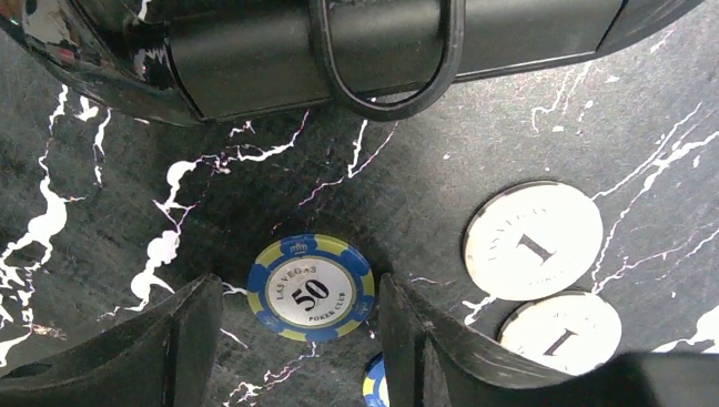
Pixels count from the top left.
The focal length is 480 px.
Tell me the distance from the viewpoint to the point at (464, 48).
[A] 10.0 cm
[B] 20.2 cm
A
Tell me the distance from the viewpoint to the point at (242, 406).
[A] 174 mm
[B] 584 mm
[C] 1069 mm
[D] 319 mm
A
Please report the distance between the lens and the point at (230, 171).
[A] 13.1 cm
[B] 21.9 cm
A
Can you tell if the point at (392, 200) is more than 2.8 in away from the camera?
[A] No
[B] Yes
B
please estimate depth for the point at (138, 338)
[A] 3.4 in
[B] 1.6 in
A
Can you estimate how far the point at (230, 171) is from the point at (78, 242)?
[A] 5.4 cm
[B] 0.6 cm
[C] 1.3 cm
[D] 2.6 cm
A
